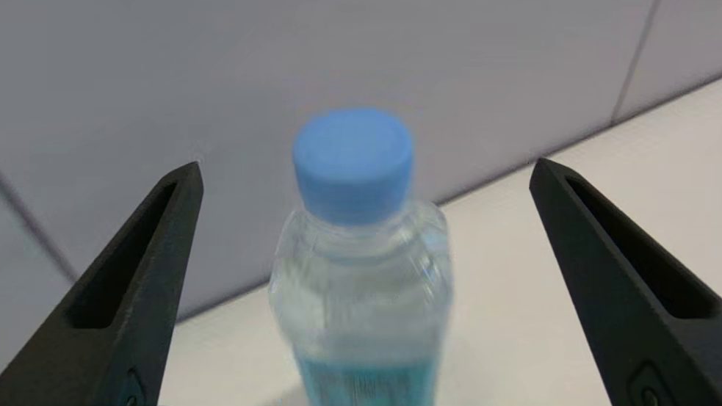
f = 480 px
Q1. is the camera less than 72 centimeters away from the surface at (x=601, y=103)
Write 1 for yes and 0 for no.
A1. 1

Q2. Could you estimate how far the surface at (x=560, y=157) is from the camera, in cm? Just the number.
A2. 38.1

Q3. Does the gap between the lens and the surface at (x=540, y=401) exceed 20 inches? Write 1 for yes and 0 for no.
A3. 0

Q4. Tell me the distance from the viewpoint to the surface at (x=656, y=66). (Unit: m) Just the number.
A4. 0.387

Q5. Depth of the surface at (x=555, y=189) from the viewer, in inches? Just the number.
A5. 4.7

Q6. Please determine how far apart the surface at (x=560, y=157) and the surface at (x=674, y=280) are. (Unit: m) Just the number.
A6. 0.313

